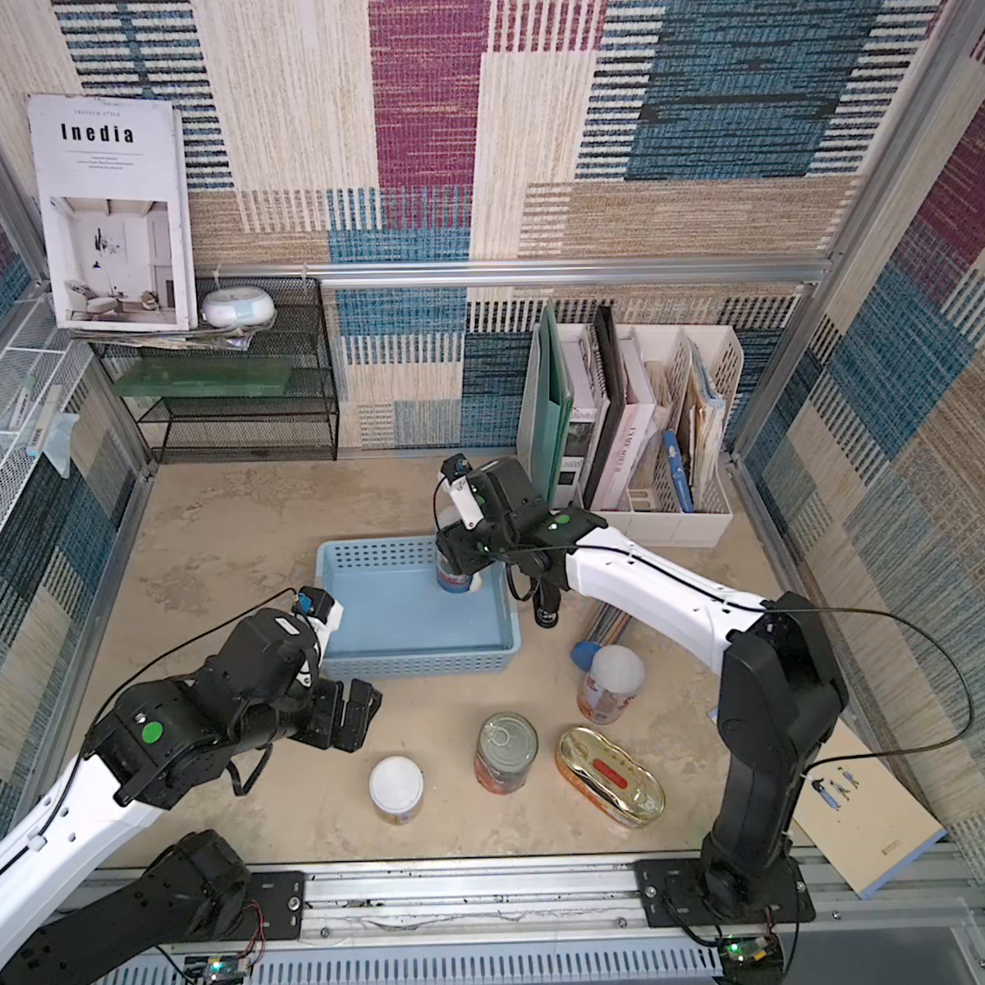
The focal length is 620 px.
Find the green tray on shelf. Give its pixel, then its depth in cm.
(234, 377), 103.6 cm
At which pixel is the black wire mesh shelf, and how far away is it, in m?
(299, 424), 1.214 m
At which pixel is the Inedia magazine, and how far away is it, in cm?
(117, 199), 78.3 cm
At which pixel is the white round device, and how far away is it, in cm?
(231, 305), 87.0 cm
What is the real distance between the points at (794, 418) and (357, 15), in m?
0.922
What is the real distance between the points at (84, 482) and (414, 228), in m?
0.689
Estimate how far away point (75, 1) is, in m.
0.703
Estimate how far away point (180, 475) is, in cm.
121.5
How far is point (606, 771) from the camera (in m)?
0.815
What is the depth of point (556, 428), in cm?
89.0
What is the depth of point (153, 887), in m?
0.602
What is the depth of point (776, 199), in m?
0.899
